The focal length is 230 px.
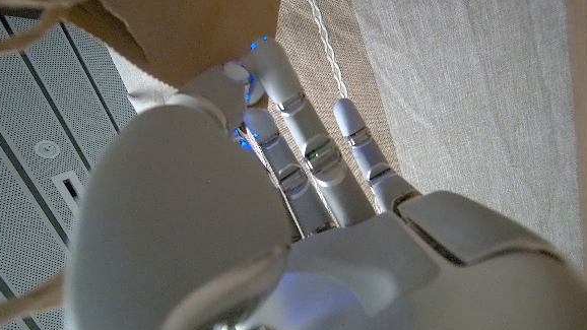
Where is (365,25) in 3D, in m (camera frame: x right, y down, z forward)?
(0.112, -0.200, 0.359)

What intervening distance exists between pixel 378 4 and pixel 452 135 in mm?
219

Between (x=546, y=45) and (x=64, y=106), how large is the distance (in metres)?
1.585

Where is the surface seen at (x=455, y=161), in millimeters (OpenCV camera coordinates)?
(266, -4, 369)

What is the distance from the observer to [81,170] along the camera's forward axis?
1059 millimetres

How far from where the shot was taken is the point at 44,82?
40.15 inches

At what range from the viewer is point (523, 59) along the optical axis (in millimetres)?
303

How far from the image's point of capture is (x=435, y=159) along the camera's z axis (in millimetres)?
379

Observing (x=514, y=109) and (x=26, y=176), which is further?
(x=26, y=176)

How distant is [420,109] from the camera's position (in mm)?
363

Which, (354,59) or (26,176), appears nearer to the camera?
(354,59)

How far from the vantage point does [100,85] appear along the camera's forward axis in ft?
3.922

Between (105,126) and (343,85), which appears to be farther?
(105,126)

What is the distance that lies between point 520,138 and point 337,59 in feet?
0.962

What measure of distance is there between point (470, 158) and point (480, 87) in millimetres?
100

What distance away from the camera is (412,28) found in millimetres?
337

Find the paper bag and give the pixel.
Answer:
(183,28)

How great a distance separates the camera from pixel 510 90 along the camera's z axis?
0.318 m
